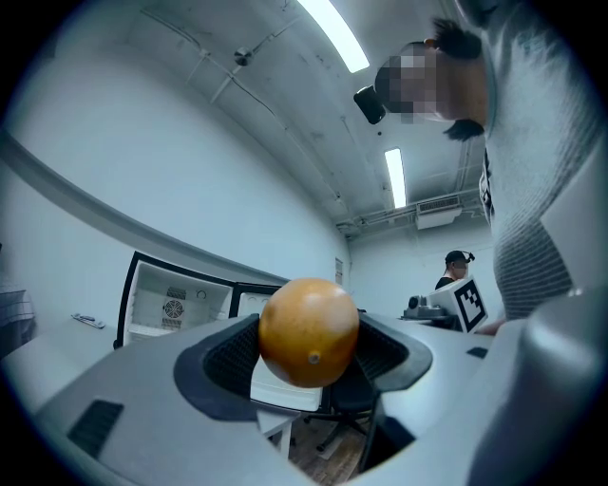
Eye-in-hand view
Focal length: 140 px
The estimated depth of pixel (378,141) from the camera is 1.72 m.
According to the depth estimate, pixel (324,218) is 2.83 m from the camera.
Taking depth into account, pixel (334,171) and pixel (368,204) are 1.10 m apart.
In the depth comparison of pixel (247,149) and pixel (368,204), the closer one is pixel (247,149).
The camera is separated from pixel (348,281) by 3.20 m.
